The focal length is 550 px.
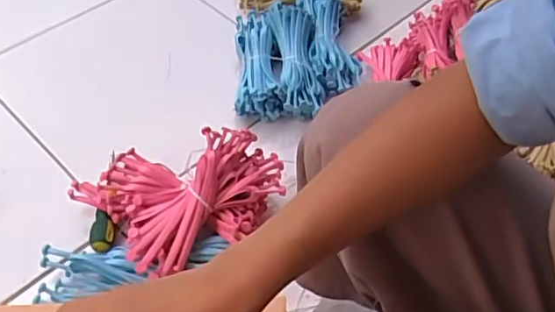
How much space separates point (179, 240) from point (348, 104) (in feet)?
1.132

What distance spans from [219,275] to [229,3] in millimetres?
815

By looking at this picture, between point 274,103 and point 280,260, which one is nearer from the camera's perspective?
point 280,260

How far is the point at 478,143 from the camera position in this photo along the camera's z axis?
0.321 m

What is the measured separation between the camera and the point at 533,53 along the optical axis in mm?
281

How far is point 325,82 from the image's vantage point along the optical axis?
842 mm

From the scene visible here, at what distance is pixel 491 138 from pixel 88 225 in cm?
58.9

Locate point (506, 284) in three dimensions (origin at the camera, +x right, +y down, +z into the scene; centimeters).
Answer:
(16.4, 9.2, 40.0)

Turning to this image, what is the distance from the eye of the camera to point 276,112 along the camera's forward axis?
0.811 metres

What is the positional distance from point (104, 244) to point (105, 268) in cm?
3.2

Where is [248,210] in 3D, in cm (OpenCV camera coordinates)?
(-3.6, 6.9, 70.0)

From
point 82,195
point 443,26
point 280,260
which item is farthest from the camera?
point 443,26

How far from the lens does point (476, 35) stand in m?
0.305

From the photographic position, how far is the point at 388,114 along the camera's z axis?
335mm

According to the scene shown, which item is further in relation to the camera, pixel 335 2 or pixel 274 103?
pixel 335 2

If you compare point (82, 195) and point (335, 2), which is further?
point (335, 2)

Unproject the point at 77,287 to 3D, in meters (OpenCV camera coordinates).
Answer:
(-0.234, 0.153, 0.651)

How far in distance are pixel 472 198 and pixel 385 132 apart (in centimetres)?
11.1

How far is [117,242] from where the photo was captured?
699 mm

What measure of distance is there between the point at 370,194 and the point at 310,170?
0.094 meters

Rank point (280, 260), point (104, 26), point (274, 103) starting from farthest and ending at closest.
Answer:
point (104, 26), point (274, 103), point (280, 260)

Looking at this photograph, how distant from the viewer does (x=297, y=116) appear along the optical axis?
0.819 metres

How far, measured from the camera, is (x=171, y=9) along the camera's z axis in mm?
1001
